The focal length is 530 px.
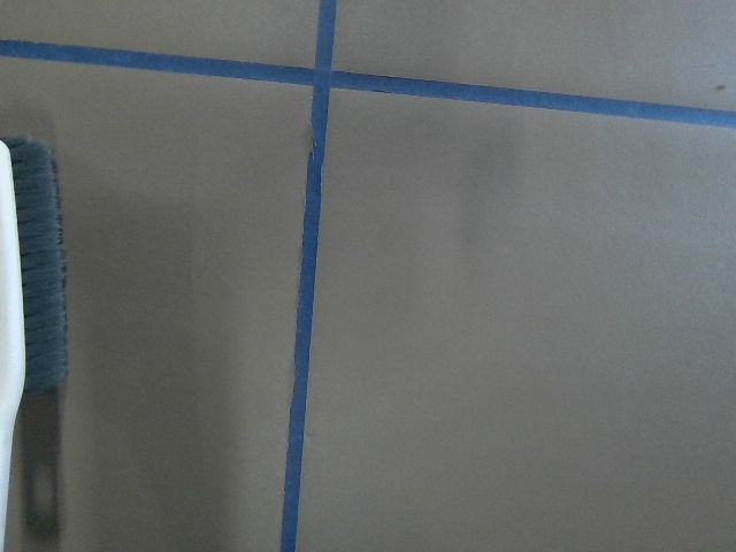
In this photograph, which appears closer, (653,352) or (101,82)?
(101,82)

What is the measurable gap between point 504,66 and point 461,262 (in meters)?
0.126

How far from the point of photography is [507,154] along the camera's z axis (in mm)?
339

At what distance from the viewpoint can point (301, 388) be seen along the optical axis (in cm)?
34.2

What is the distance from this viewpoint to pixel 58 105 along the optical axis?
316mm

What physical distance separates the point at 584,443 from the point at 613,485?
37 mm

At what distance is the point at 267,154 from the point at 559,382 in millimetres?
240

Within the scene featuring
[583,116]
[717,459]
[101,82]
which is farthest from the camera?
[717,459]

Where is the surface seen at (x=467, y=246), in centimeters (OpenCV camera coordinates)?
(6.3, -1.8, 34.2)

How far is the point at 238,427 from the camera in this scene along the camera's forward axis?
0.341 m

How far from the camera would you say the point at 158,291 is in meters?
0.331

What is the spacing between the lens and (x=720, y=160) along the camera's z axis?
0.350 meters

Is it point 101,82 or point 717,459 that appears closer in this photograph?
point 101,82

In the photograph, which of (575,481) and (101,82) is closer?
(101,82)

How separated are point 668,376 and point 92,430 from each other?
14.89 inches

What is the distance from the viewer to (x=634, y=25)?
13.29 inches

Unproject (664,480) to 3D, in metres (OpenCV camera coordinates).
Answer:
(0.202, 0.141, 0.364)

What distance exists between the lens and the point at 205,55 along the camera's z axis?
1.051 feet

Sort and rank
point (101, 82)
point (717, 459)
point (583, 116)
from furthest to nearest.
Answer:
point (717, 459) > point (583, 116) > point (101, 82)

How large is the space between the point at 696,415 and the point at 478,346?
0.160 metres

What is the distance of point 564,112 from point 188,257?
25.4 centimetres

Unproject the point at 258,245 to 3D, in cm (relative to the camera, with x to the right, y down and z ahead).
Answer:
(-7.0, -1.8, 33.3)

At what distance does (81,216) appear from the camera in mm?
323
